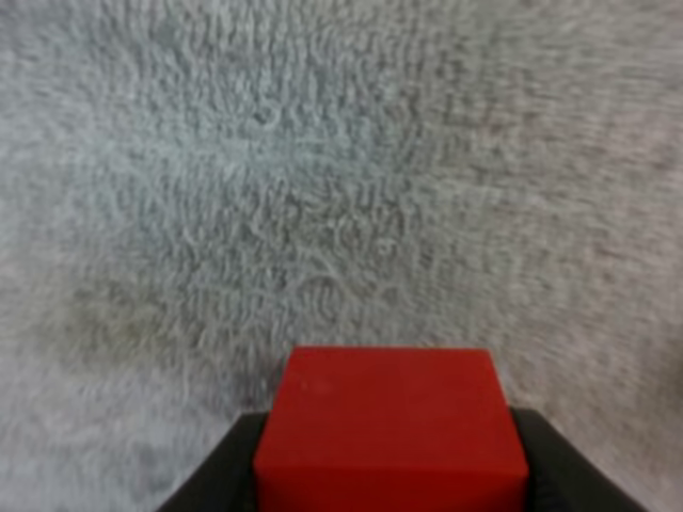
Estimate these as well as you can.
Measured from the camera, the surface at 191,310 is 5.5in away.
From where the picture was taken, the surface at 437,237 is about 5.4in away.
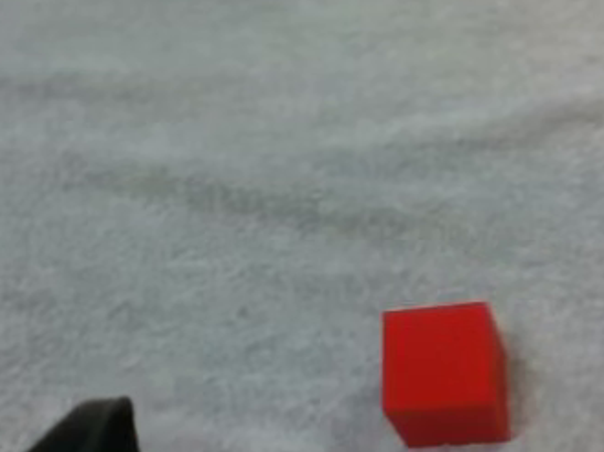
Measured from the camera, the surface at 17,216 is 21.0in away.
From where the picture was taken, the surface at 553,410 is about 16.1in away.
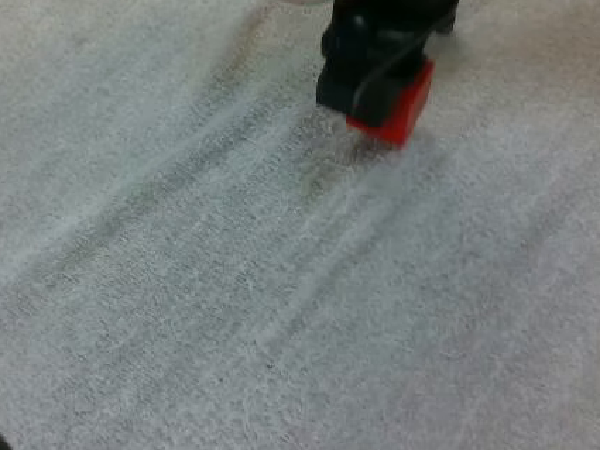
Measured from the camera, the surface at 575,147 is 20.1in away.
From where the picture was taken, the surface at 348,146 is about 20.3in away.
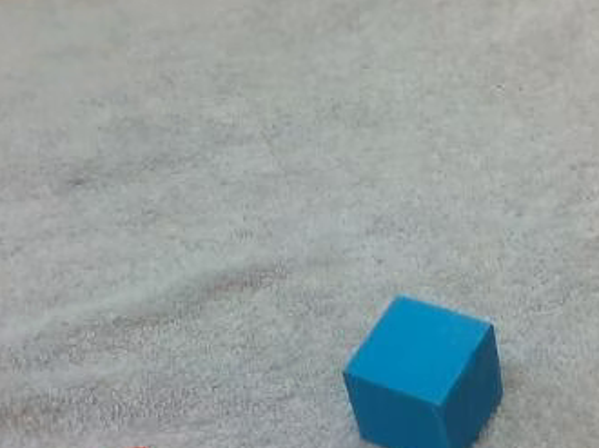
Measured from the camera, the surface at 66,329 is 18.4in away.
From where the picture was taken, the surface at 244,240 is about 19.4in away.
